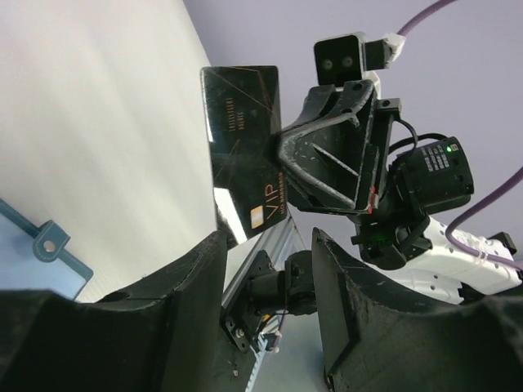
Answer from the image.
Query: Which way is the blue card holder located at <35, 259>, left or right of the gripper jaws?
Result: left
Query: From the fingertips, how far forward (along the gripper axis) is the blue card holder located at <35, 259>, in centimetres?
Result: around 4.1cm
